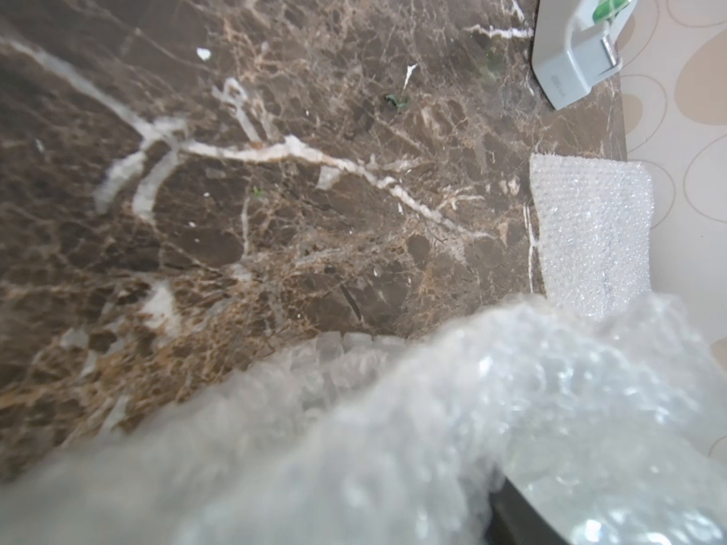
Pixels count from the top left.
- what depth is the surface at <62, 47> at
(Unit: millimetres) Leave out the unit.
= 73
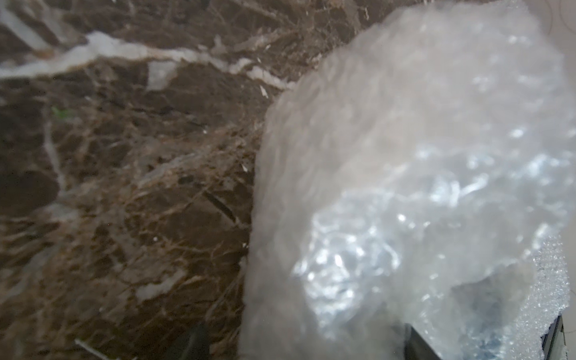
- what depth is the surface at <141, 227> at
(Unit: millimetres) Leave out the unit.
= 90
